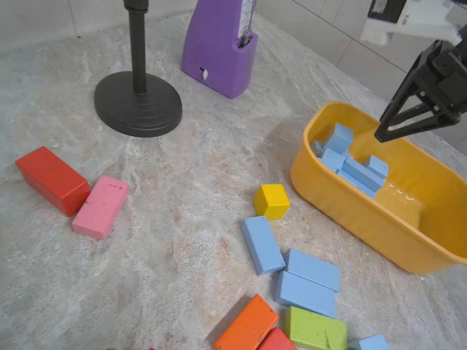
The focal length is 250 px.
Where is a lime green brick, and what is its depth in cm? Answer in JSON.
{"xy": [315, 332], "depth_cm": 22.8}
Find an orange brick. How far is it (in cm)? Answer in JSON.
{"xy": [236, 346], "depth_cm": 20.5}
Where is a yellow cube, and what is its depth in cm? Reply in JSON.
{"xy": [270, 201], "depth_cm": 27.5}
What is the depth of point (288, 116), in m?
0.415
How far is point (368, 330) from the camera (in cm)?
25.9
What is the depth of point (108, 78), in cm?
32.6
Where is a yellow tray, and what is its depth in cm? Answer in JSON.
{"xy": [422, 220], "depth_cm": 36.6}
